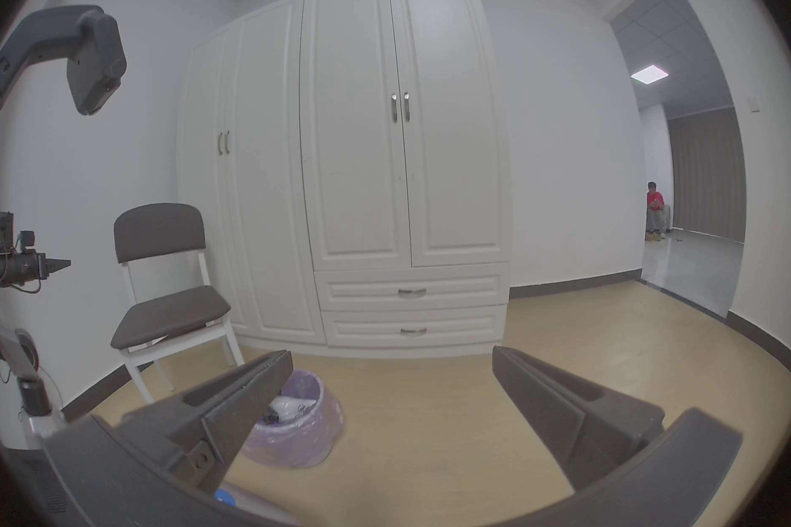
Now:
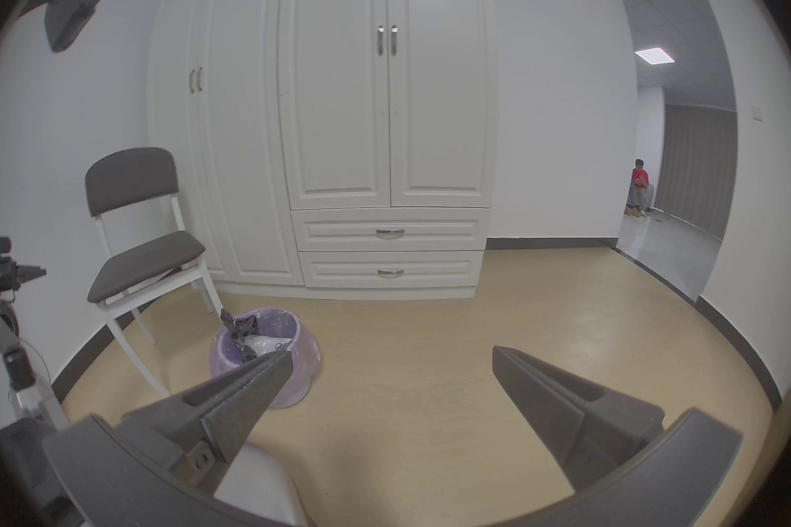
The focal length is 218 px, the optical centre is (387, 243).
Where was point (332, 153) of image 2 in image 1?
[353, 216]
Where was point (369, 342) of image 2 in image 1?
[393, 403]
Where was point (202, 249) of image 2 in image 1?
[228, 307]
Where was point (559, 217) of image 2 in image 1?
[580, 258]
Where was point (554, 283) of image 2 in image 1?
[581, 327]
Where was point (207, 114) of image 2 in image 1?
[235, 176]
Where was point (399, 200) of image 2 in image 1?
[420, 260]
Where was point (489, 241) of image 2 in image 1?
[512, 291]
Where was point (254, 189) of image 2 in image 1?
[278, 249]
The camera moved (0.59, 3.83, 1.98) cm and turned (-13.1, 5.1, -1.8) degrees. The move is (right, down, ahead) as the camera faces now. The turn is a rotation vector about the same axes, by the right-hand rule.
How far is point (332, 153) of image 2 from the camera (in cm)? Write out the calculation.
Same point in image 1: (353, 216)
Lens distortion: small
Corrected for the turn = (353, 216) rotated by (13.1, -5.1, 1.8) degrees = (332, 160)
Shift in y = 160 − 153 = 7 px, too small to triangulate
Estimated depth ≈ 73.8 cm
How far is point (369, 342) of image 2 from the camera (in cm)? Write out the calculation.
Same point in image 1: (393, 403)
Lens distortion: too large to triangulate
Estimated depth ≈ 77.6 cm
